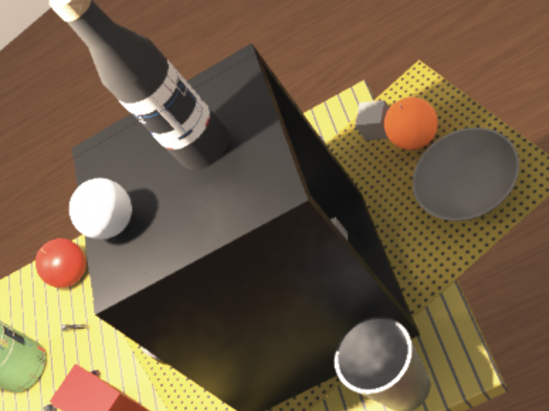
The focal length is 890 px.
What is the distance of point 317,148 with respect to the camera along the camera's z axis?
109.8cm

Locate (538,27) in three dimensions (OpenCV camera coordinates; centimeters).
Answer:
(69.2, -46.7, 231.4)

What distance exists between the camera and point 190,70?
2887 mm

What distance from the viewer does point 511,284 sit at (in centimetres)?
197.1

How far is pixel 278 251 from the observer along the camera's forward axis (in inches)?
34.19

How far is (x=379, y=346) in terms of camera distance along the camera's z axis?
101.6cm

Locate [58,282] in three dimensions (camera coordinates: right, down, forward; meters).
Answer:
(-0.324, 0.117, 1.340)

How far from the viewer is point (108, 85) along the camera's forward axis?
2.674 feet

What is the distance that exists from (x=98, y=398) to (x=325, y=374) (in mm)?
290

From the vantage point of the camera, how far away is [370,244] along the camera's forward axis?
3.727 feet

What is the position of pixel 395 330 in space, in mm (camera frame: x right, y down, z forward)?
(135, 140, 982)

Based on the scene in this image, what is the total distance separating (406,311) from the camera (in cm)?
106.1

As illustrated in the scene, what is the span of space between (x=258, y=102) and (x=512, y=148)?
358 millimetres

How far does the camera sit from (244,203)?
857 millimetres

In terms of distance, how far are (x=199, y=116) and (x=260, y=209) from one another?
11.1cm
